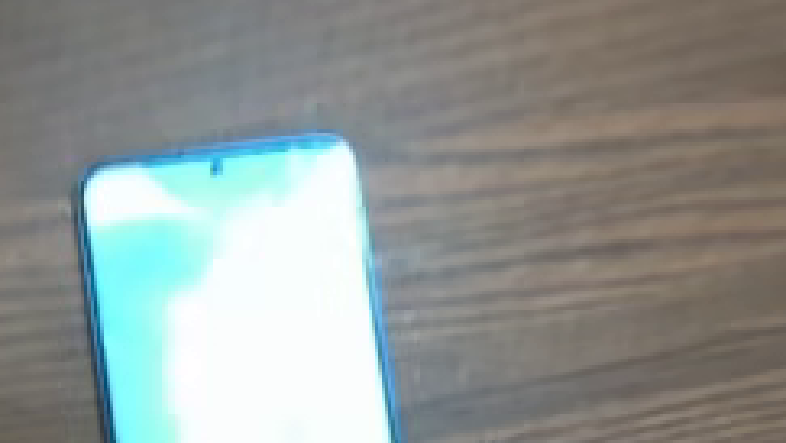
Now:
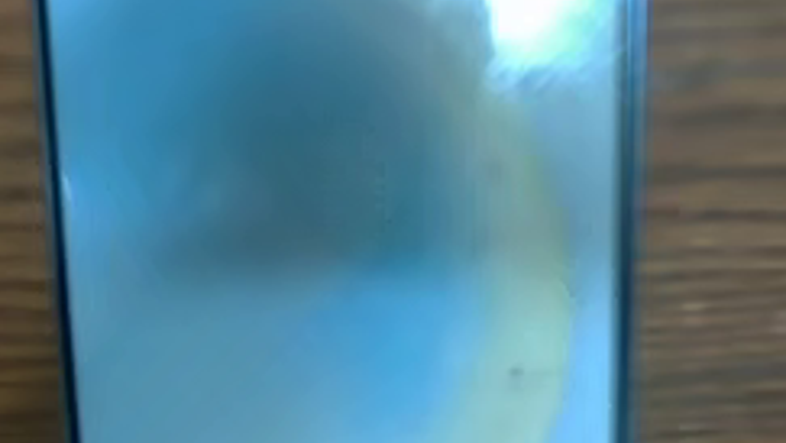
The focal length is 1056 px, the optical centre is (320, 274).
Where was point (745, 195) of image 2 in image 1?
[431, 313]
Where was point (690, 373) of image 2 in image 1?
[422, 404]
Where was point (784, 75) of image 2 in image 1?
[437, 257]
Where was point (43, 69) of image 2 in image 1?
[88, 286]
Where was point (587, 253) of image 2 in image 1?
[362, 346]
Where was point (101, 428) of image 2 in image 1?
out of view
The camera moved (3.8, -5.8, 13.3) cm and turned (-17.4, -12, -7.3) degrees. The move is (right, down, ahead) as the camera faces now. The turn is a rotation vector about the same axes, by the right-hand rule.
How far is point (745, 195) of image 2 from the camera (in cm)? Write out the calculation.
In image 1: (431, 313)
Lens distortion: small
Corrected for the turn = (431, 313) rotated by (17.4, 12, 7.3) degrees = (687, 10)
Shift in y = 10 - 195 = -185 px
Pixels from centre = 10 - 274 = -264 px
Depth = (focal length × move down - pixels from centre × move ahead) / shift = (1056 × (-5.8) - (-264) × 13.3) / (-185) = (-6124.8 - (-3511.2)) / (-185) = -2613.6 / (-185) = 14.1 cm
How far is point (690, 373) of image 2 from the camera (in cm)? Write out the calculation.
In image 1: (422, 404)
Lens distortion: small
Corrected for the turn = (422, 404) rotated by (17.4, 12, 7.3) degrees = (659, 106)
Shift in y = 106 - 373 = -267 px
Pixels from centre = 106 - 274 = -168 px
Depth = (focal length × move down - pixels from centre × move ahead) / shift = (1056 × (-5.8) - (-168) × 13.3) / (-267) = (-6124.8 - (-2234.4)) / (-267) = -3890.4 / (-267) = 14.6 cm
